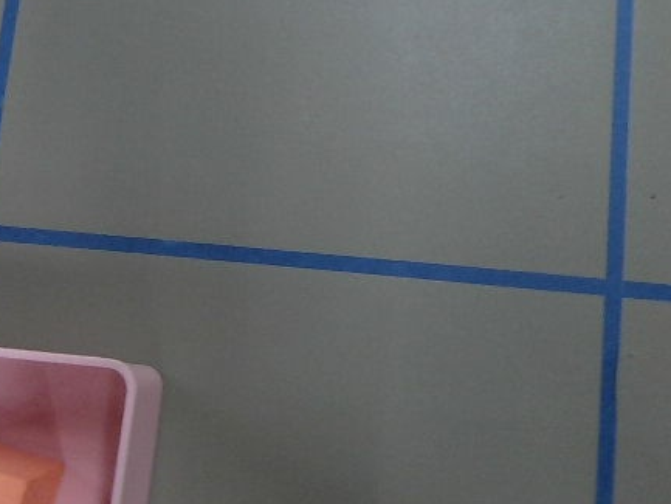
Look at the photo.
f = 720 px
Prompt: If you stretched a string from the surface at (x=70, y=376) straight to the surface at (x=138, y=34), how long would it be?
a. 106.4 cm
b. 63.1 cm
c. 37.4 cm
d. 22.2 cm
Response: d. 22.2 cm

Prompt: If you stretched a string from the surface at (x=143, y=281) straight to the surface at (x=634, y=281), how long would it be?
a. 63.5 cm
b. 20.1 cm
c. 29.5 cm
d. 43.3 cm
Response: c. 29.5 cm

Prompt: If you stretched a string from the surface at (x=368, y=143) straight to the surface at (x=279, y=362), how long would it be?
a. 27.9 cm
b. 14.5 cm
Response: b. 14.5 cm

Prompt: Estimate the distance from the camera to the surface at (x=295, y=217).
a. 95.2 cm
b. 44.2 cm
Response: b. 44.2 cm

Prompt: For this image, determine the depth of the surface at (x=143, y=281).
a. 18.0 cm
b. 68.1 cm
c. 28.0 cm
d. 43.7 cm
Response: d. 43.7 cm

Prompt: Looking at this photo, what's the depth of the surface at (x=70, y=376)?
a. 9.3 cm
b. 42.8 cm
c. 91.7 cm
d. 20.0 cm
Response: b. 42.8 cm

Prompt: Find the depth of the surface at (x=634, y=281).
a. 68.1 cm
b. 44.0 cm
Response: b. 44.0 cm

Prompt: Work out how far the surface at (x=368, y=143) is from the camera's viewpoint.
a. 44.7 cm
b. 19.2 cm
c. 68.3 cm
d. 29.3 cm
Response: a. 44.7 cm

